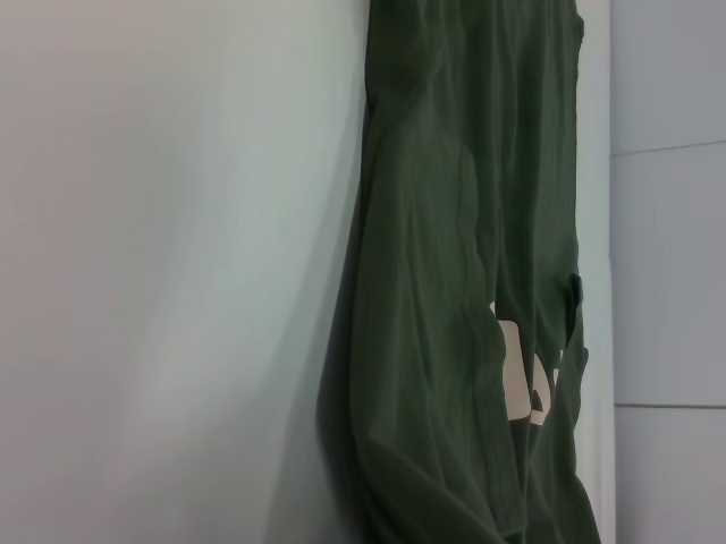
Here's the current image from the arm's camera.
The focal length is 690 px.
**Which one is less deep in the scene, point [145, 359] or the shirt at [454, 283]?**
point [145, 359]

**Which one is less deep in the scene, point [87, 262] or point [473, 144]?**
point [87, 262]

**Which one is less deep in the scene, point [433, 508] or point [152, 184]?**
point [152, 184]

